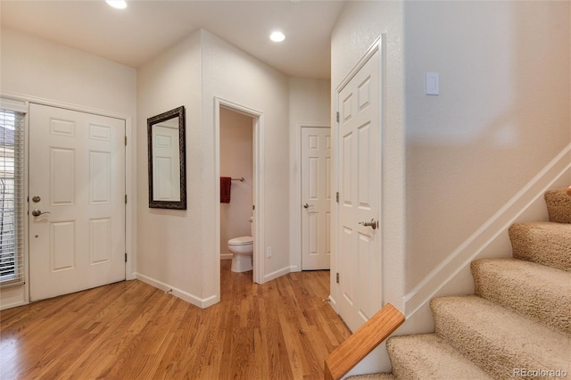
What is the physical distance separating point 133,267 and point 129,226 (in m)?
0.51

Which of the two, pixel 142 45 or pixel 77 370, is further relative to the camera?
pixel 142 45

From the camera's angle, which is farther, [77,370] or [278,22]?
[278,22]

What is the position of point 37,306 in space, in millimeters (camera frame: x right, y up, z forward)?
(-2324, -1089, 2207)

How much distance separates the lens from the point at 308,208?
3.18 m

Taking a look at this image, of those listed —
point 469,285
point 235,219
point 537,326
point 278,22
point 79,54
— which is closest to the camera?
point 537,326

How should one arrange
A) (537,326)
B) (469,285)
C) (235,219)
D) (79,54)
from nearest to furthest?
(537,326)
(469,285)
(79,54)
(235,219)

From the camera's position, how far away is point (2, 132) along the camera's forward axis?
213 cm

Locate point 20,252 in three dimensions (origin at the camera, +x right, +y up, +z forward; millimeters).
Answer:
(-2502, -595, 2232)

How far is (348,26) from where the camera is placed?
188cm

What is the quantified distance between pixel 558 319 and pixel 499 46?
1321 mm

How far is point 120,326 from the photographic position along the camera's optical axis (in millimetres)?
1875

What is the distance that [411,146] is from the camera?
1.20 m

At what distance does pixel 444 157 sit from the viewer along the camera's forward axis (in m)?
1.23

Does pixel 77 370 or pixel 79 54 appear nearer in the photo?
pixel 77 370

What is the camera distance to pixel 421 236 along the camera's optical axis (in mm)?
1214

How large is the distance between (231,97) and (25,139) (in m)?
1.99

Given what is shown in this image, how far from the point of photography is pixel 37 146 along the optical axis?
7.58 feet

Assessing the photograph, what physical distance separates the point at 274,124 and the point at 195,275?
189cm

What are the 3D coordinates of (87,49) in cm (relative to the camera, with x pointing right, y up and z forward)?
(-212, 151, 254)

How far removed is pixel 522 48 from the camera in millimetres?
1282

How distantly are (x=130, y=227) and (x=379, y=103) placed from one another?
119 inches

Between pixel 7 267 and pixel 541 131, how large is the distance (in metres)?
4.15
